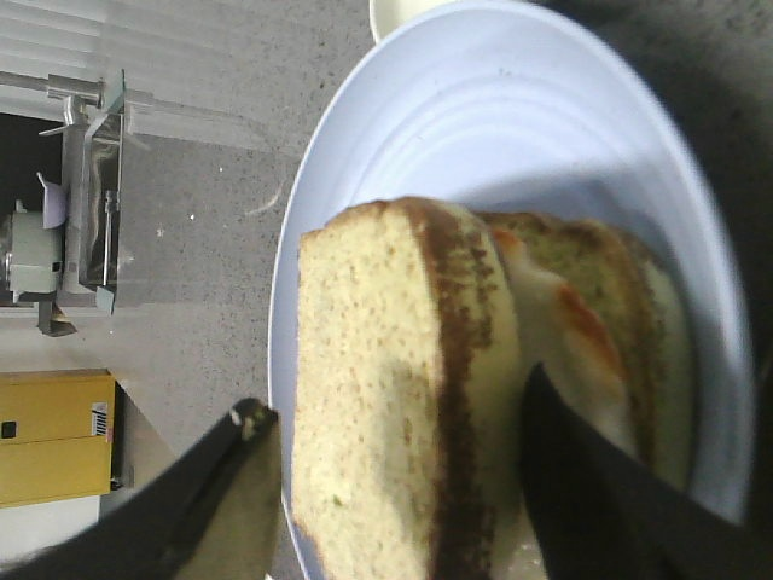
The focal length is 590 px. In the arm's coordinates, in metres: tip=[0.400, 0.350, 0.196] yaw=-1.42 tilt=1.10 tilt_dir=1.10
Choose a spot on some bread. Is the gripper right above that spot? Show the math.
Bread: pixel (406, 441)
Spot straight below the gripper: (408, 438)
Error right in the image ~ -0.001 m
Error up in the image ~ -0.001 m
Image right, in the arm's axes = (cos(yaw), sin(yaw)) = (cos(-1.42), sin(-1.42)) = (0.150, -0.989)
Image up, in the arm's axes = (-sin(yaw), cos(yaw)) = (0.989, 0.150)
Move = error right * image right + error up * image up = -0.001 * (0.150, -0.989) + (-0.001) * (0.989, 0.150) = (-0.001, 0.001) m
Target = tip + move = (0.400, 0.350) + (-0.001, 0.001) = (0.399, 0.351) m
Length of the move = sqrt((-0.001)**2 + 0.001**2) = 0.001 m
Lined up (within 0.02 m)? 0.001 < 0.02, so yes
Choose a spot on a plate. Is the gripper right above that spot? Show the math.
Plate: pixel (492, 105)
Spot straight below the gripper: (408, 438)
Error right in the image ~ -0.027 m, ignoring height (the point only appears right of the landing spot because of the viewpoint)
Error up in the image ~ 0.095 m
Image right, in the arm's axes = (cos(yaw), sin(yaw)) = (cos(-1.42), sin(-1.42)) = (0.150, -0.989)
Image up, in the arm's axes = (-sin(yaw), cos(yaw)) = (0.989, 0.150)
Move = error right * image right + error up * image up = -0.027 * (0.150, -0.989) + 0.095 * (0.989, 0.150) = (0.090, 0.041) m
Target = tip + move = (0.400, 0.350) + (0.090, 0.041) = (0.490, 0.391) m
Length of the move = sqrt(0.090**2 + 0.041**2) = 0.099 m
Lined up (within 0.02 m)? 0.099 >= 0.02, so no
